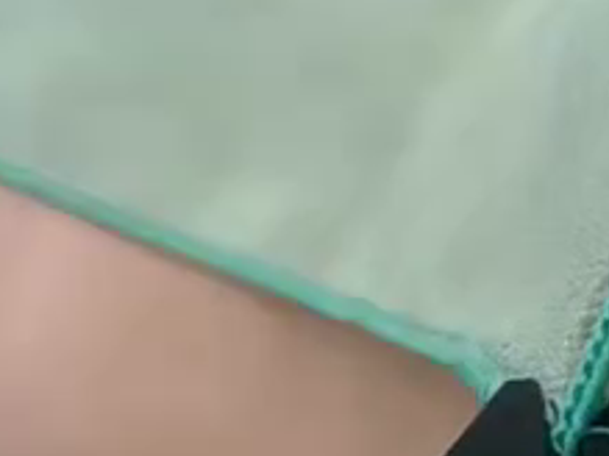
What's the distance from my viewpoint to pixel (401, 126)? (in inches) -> 11.8 inches
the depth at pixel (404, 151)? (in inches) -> 11.7 inches
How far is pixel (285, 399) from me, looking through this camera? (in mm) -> 294 millimeters
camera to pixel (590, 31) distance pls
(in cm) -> 28.7 centimeters
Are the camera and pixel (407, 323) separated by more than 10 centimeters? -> yep
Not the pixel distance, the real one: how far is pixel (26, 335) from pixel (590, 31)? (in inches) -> 8.3 inches
